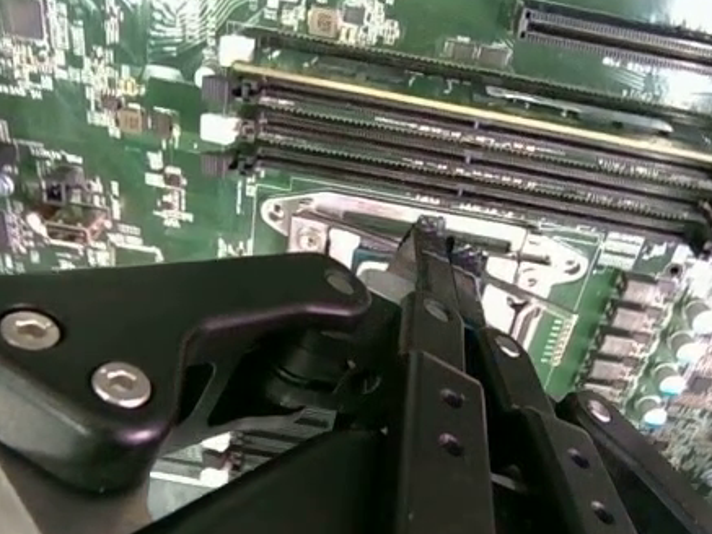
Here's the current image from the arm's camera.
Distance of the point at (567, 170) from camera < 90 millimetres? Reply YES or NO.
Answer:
NO
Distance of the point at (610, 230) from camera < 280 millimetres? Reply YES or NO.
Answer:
YES
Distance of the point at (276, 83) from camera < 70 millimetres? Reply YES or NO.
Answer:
NO
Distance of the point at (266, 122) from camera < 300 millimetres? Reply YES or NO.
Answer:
YES
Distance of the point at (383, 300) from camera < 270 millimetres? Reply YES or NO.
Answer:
YES
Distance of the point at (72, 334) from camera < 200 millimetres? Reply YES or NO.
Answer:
YES
